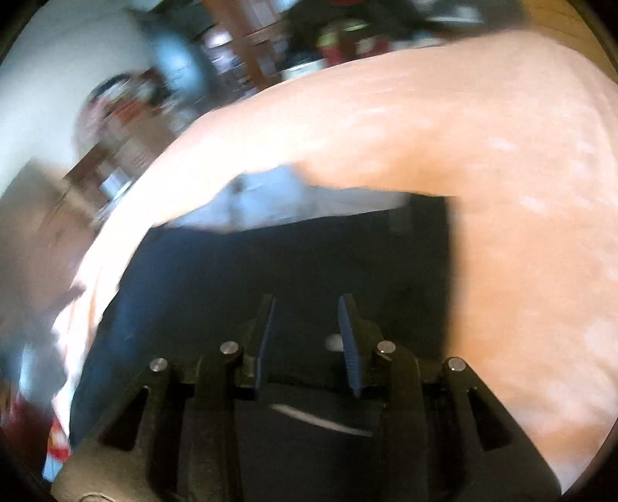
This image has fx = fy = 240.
Operator: Can you tell me which is farther away, point <115, 194> or point <407, 60>?
A: point <407, 60> B: point <115, 194>
Robot: B
Operator: Point <213, 431> vs point <273, 54>: is the first one nearer the camera?
A: Yes B: No
Robot: A
Operator: What is the distance between the camera and point <182, 139>?
A: 19.9 in B: 162.4 in C: 80.7 in D: 40.1 in
Robot: D
Operator: What is the depth value of point <462, 372>?
A: 1.4 in B: 2.6 in C: 0.7 in D: 0.4 in
Robot: B
Operator: How far is it from point <273, 54> over to point <115, 194>?
A: 65.0 in B: 30.1 in C: 140.3 in D: 13.9 in
Robot: A
Operator: Using depth, how far is point <182, 139> from point <489, 182>?
A: 27.9 in B: 49.9 in
Robot: B
Operator: What is the distance between the camera and point <489, 182>?
A: 8.5 in B: 4.2 in
Robot: A
Operator: How far is point <213, 431> to point <407, 60>?
A: 41.0 in B: 23.7 in C: 13.7 in D: 71.0 in
Robot: A
